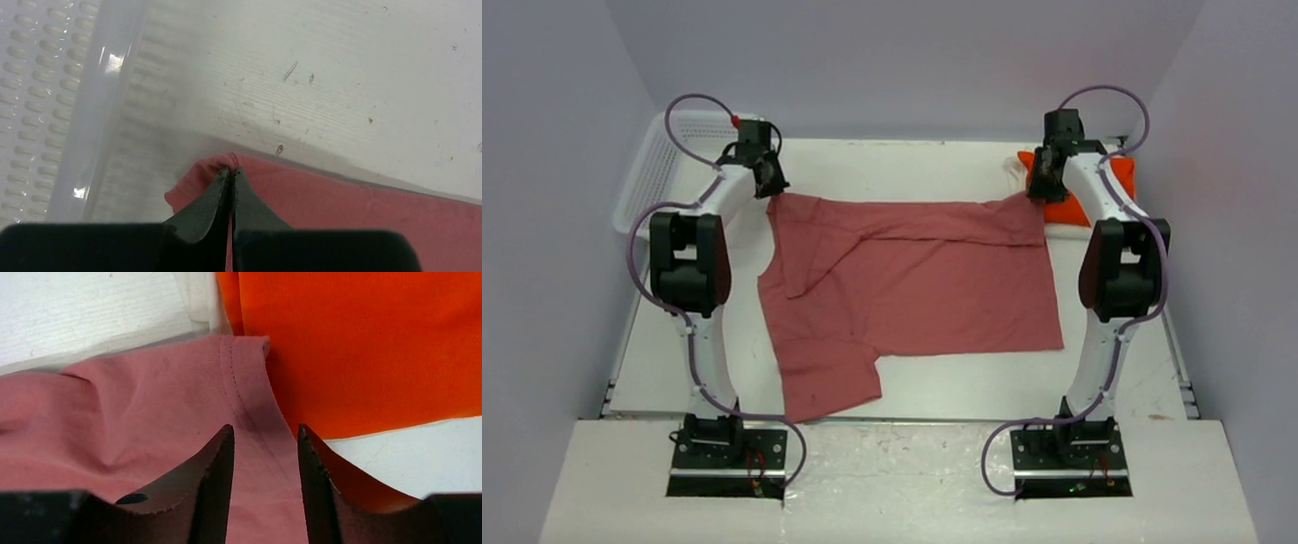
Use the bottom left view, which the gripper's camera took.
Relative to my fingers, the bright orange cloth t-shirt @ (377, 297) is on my right.
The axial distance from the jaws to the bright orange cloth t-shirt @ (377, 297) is 49 mm.
